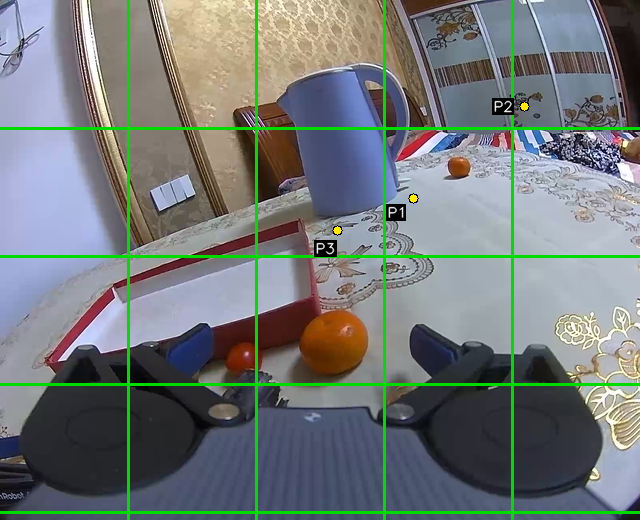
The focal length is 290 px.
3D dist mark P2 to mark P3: 3374 mm.
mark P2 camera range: 2333 mm.
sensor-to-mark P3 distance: 405 mm.
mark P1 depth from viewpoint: 439 mm.
